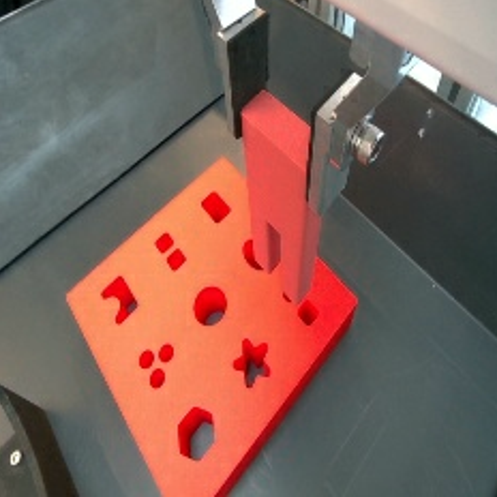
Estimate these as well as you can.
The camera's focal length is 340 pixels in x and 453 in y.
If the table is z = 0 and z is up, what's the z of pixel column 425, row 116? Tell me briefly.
Its height is 136 millimeters.
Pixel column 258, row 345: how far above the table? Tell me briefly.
Its height is 49 millimeters.
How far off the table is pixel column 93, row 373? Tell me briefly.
It's 0 millimeters up.
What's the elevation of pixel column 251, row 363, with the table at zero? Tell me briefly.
Its height is 18 millimeters.
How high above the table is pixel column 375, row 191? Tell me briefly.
Its height is 37 millimeters.
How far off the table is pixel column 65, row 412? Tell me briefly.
Its height is 0 millimeters.
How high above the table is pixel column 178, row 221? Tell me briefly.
Its height is 48 millimeters.
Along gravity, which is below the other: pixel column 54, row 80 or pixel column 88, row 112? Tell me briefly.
Pixel column 88, row 112 is lower.
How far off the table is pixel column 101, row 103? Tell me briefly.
It's 57 millimeters up.
